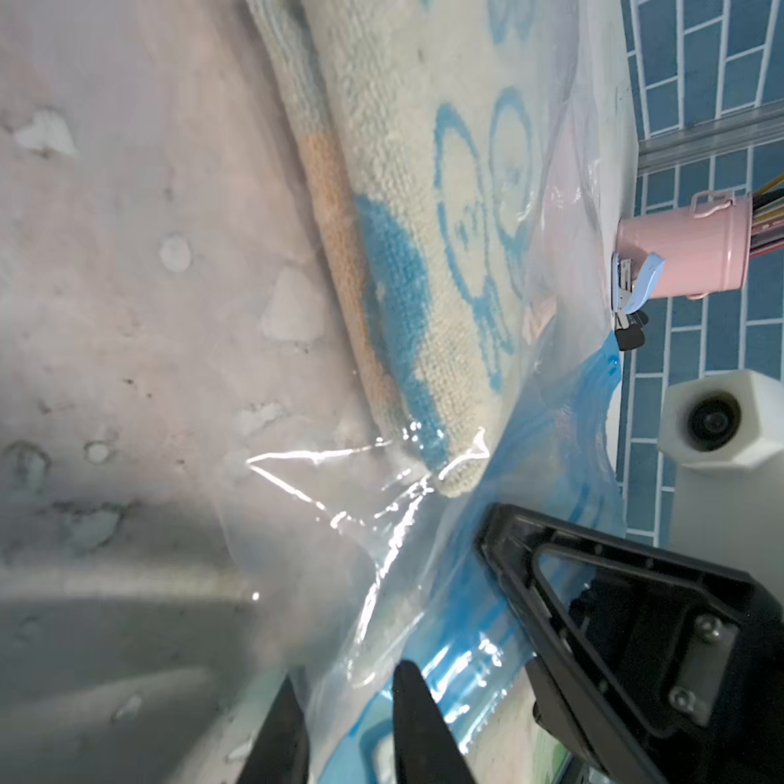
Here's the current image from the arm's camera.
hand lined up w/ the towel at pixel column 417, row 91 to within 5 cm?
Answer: no
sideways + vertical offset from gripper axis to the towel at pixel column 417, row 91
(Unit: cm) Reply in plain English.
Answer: Aligning the claw with the towel at pixel column 417, row 91 in the gripper frame takes 1.4 cm to the right and 10.5 cm up.
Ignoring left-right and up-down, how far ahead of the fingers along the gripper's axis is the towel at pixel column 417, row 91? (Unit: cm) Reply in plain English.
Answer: Moving straight along its axis, the tool tip reaches the level of the towel at pixel column 417, row 91 after 5.7 cm.
